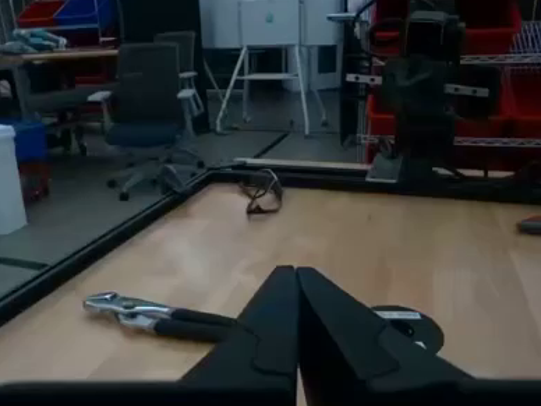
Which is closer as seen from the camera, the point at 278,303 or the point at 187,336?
the point at 278,303

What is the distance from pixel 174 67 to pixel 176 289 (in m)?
2.994

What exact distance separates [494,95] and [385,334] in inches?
21.13

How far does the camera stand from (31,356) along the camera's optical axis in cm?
37.7

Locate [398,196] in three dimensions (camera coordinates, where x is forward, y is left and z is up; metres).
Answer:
(0.735, -0.205, 0.011)

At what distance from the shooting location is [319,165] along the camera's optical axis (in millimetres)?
881

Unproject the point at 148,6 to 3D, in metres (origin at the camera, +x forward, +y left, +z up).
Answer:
(4.148, 1.130, 1.815)

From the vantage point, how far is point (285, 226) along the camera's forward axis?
629 mm

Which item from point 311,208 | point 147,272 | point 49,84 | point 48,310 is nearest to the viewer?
point 48,310

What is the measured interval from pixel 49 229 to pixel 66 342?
249.3cm

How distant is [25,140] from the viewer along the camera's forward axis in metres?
2.831

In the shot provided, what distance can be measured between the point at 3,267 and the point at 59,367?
2.148 m

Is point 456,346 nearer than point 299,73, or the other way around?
point 456,346

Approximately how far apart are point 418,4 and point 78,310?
1.869ft

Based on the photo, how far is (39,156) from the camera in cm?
298.8

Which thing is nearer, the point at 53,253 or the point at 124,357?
the point at 124,357

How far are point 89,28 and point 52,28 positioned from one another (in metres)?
0.418

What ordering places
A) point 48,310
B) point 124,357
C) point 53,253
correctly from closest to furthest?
point 124,357 < point 48,310 < point 53,253

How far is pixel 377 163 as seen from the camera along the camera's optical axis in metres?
0.813

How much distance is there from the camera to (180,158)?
375.7cm

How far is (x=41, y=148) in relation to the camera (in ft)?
9.777

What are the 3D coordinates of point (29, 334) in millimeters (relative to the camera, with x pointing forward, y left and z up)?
(407, 223, -122)

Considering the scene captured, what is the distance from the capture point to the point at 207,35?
16.270 feet
